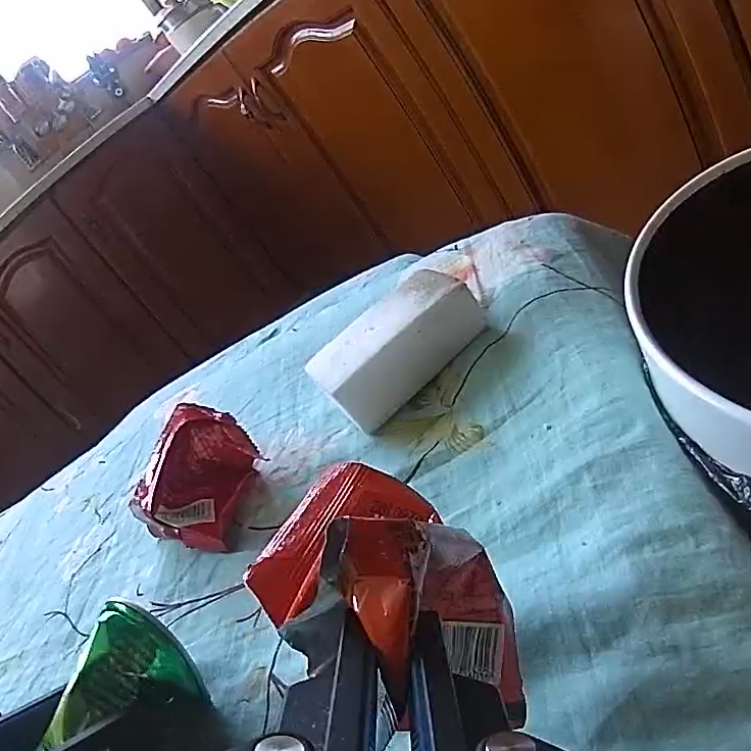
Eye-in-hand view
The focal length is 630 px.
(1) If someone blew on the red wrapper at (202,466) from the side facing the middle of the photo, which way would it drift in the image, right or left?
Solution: left
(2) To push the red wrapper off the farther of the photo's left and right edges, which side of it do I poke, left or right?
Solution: left
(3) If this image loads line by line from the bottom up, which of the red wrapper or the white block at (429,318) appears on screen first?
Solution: the red wrapper
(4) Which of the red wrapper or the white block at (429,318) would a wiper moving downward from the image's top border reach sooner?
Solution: the white block
